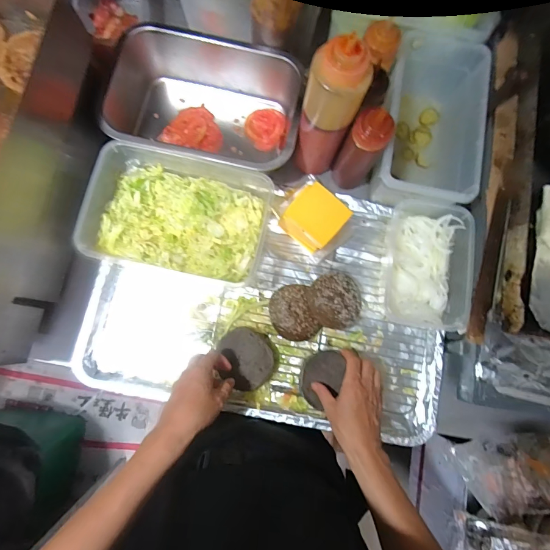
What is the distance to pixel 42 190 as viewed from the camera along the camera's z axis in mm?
448

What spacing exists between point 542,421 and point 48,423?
1297 mm

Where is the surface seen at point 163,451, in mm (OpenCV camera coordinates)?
(-125, 198, 389)

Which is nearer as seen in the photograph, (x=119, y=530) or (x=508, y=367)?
(x=119, y=530)

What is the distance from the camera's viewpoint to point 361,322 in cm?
60.2

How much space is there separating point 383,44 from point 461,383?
536 millimetres

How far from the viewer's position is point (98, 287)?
56.4 centimetres

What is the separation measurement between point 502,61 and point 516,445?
0.628 meters

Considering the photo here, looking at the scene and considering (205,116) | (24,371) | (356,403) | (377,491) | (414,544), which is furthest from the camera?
(24,371)

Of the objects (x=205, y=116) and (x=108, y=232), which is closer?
(x=108, y=232)

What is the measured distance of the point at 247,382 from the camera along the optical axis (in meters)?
0.544

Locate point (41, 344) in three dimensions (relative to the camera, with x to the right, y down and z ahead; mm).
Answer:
(-373, 111, 554)

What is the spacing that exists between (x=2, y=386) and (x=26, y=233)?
1.061 meters

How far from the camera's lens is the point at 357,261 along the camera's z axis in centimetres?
60.8

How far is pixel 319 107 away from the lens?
47.3cm

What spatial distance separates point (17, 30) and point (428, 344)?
765 mm

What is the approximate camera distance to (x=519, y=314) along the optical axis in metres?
0.458

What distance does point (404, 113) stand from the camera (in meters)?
0.637

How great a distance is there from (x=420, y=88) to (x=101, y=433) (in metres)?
1.378

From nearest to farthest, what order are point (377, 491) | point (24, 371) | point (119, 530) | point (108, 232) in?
point (119, 530) → point (377, 491) → point (108, 232) → point (24, 371)

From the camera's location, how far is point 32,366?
124.1 centimetres

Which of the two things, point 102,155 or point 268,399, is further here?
point 268,399

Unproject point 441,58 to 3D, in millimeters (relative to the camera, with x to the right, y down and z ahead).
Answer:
(276, -360, 577)
